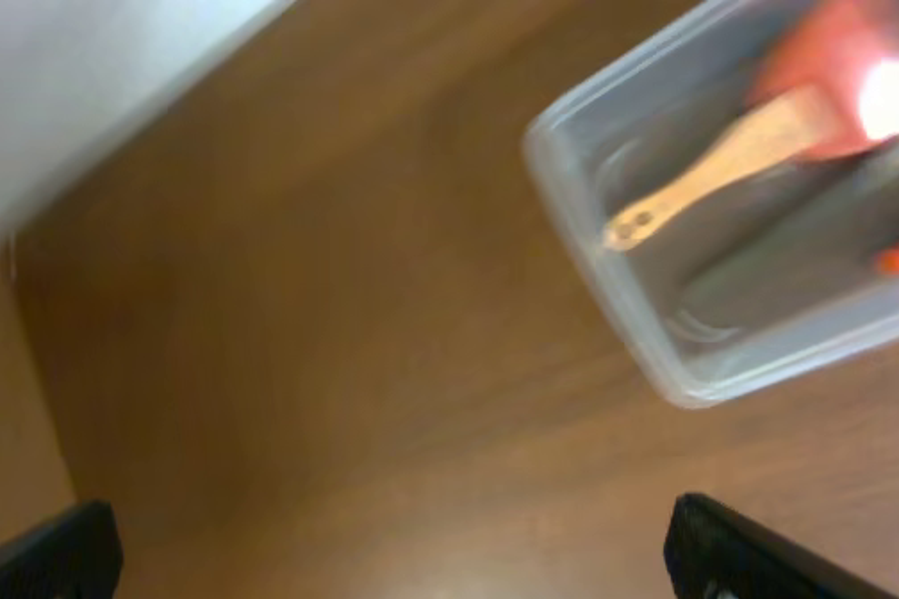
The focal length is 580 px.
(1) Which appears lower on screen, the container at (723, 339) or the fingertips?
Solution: The fingertips are lower in the picture.
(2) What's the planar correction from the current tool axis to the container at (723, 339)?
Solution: You'd move 21.4 centimeters right and 10.5 centimeters down.
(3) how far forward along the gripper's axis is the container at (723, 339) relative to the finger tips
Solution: 26.7 centimeters ahead.
